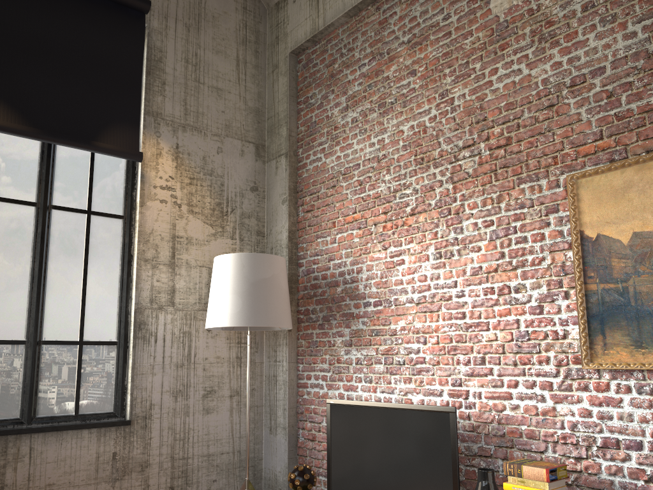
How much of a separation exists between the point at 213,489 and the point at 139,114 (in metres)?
3.24

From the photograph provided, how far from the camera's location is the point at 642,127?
2.93m

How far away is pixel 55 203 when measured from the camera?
14.4ft

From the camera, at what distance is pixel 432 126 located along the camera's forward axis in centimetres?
407

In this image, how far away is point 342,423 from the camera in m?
3.98

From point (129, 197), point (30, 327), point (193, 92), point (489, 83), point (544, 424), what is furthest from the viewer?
point (193, 92)

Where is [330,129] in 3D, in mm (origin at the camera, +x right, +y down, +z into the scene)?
(37, -1187, 5006)

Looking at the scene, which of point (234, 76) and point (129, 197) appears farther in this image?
point (234, 76)

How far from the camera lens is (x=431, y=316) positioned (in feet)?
12.8

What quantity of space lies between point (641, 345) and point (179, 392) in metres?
3.44

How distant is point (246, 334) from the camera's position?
17.0 feet

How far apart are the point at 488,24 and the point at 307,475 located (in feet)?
11.3

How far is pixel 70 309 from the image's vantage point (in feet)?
14.3

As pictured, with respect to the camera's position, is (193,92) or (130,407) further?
(193,92)

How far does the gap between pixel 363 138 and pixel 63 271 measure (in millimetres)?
2587

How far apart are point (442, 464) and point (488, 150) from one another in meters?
1.98

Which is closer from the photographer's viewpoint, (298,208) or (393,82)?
(393,82)

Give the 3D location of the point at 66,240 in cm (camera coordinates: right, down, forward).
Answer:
(-203, -17, 440)

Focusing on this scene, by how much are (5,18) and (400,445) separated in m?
4.18

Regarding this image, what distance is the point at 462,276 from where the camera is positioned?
3.74m

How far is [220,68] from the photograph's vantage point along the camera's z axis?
5.39m

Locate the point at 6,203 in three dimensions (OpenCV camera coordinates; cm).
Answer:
(-236, -44, 417)

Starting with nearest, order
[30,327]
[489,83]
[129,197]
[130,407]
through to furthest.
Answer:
[489,83], [30,327], [130,407], [129,197]
